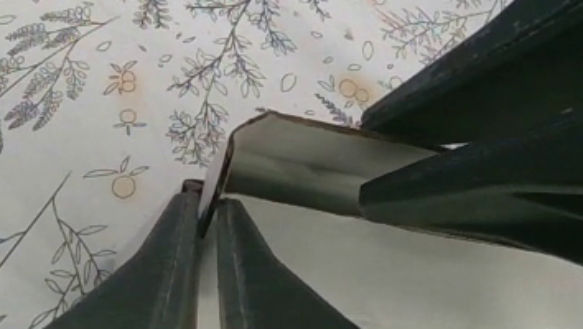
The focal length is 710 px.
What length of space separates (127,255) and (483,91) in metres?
0.14

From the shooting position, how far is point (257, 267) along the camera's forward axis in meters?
0.10

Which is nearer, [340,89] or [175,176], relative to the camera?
[175,176]

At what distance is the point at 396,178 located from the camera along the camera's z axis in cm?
14.4

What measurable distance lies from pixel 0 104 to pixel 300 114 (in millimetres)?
114

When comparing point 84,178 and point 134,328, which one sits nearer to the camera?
point 134,328

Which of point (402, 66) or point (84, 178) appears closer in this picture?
point (84, 178)

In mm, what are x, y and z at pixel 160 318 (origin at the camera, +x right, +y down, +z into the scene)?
(-16, 19, 87)

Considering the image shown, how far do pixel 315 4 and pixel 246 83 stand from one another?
58mm

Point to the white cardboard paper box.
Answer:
[443,288]

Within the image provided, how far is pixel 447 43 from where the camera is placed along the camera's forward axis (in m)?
0.33

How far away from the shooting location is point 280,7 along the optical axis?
0.30 meters

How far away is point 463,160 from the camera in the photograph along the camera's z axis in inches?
5.00

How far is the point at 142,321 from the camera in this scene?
0.275 ft

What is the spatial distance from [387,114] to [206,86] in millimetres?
131

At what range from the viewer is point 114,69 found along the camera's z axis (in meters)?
0.26

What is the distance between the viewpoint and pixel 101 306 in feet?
0.29

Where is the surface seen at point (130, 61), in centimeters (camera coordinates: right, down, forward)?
(-6.1, -3.9, 26.2)
